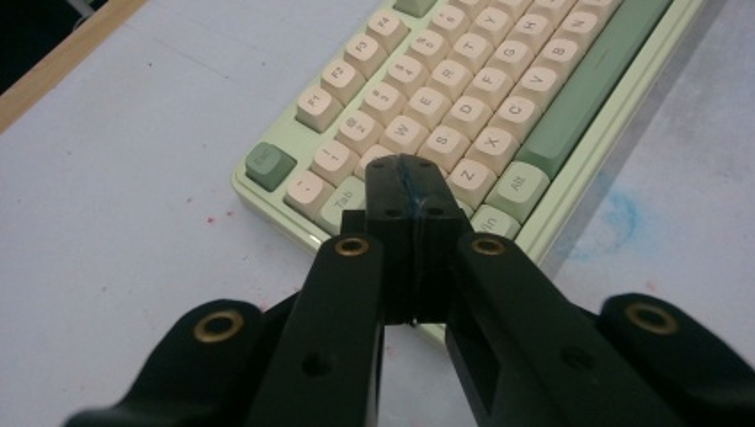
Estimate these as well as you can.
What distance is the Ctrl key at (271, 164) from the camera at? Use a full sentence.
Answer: Looking through the camera, the Ctrl key at (271, 164) is about 17.8 cm away.
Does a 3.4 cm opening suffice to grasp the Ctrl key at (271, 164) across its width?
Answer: yes
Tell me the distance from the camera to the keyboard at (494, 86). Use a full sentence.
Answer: The camera sees the keyboard at (494, 86) at a depth of 17.5 cm.
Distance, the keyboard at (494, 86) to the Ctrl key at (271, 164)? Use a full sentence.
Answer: A string stretched from the keyboard at (494, 86) to the Ctrl key at (271, 164) would measure 10.7 cm.
